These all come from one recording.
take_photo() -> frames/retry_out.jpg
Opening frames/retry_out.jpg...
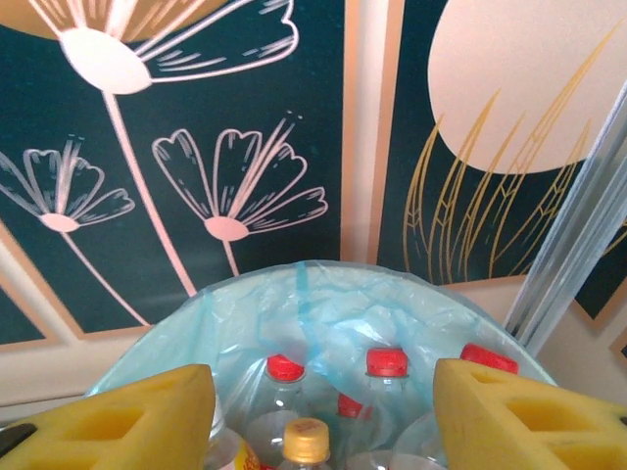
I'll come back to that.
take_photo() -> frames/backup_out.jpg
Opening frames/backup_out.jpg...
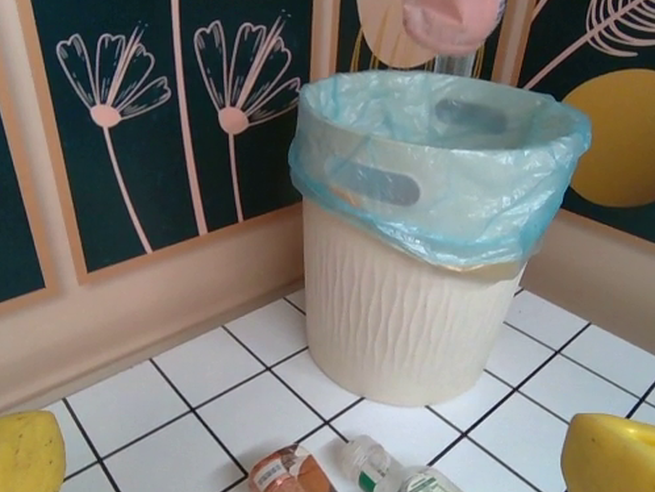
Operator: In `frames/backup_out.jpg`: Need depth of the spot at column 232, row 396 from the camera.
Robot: Around 56.1 centimetres.
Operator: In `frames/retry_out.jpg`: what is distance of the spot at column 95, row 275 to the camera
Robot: Around 39.9 centimetres.
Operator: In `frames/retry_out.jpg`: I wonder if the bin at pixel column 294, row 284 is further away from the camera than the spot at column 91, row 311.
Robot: No
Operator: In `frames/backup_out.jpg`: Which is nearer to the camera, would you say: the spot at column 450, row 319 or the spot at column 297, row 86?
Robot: Looks like the spot at column 450, row 319.
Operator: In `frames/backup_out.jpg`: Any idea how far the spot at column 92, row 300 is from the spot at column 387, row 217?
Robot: It comes to 35.3 centimetres.
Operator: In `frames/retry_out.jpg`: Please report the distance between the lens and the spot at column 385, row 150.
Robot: Approximately 35.0 centimetres.
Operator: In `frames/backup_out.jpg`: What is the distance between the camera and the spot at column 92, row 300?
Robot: Approximately 56.5 centimetres.
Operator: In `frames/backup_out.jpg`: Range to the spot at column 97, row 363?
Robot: Roughly 59.3 centimetres.
